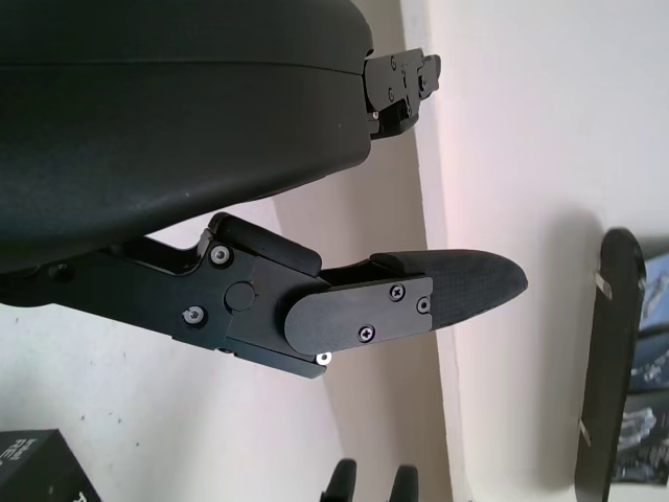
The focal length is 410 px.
From the camera's viewpoint, the farther of the spot at (547,89) and the spot at (84,403) is the spot at (547,89).
Measured point to point, the spot at (535,97) and the spot at (64,425) are 383 mm apart.
From the spot at (64,367) to the spot at (84,403) it is 22 mm.
The segment joining the spot at (501,117) and the spot at (525,66) has a length of 42 mm.
Looking at the spot at (535,97) and the spot at (64,425), the camera sits closer to the spot at (64,425).
Looking through the camera, the spot at (64,367) is about 187 mm away.
Seen from the camera, the spot at (501,117) lies at a depth of 346 mm.
The camera is separated from the spot at (525,66) by 325 mm.
